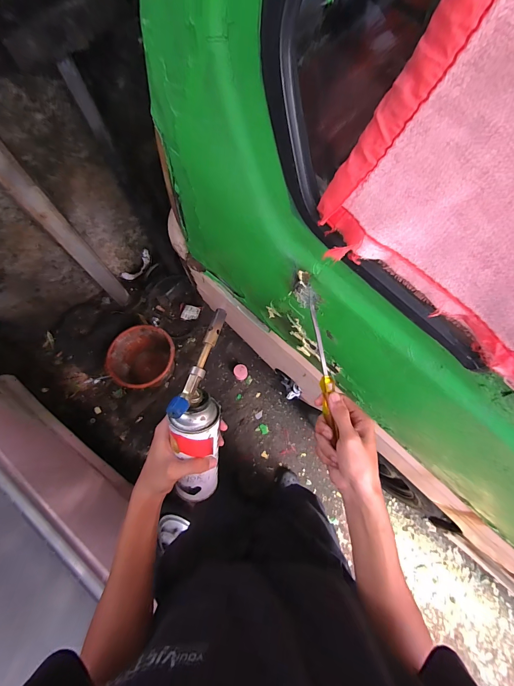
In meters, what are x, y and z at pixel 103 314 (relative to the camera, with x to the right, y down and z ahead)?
(-0.706, -0.131, 1.425)

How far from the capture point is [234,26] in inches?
10.49

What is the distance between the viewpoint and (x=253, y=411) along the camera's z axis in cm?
142.6

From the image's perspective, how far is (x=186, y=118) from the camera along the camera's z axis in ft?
1.208

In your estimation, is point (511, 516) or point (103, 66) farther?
point (103, 66)

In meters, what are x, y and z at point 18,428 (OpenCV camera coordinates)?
(-0.603, 0.215, 0.784)

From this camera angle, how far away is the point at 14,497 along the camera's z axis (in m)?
0.609

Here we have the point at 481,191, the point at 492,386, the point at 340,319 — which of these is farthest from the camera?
the point at 340,319

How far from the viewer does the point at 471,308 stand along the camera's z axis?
0.944 ft

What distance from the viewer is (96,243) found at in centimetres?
124.1

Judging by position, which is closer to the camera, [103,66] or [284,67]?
[284,67]

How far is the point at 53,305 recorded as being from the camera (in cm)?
133.7

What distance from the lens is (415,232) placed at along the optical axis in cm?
27.4

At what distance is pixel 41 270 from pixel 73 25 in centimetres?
76.3

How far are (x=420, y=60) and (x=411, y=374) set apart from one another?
12.93 inches

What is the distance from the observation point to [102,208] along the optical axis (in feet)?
3.776

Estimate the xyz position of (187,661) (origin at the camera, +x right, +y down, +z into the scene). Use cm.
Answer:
(-5.6, 25.6, 25.0)

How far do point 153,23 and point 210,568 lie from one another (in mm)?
653

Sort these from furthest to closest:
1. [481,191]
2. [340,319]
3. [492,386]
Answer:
[340,319] → [492,386] → [481,191]

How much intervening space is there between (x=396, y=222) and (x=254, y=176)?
6.85 inches

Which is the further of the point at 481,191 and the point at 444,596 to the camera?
the point at 444,596

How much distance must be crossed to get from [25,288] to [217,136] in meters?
1.171

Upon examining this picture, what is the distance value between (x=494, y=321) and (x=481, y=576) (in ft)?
4.987
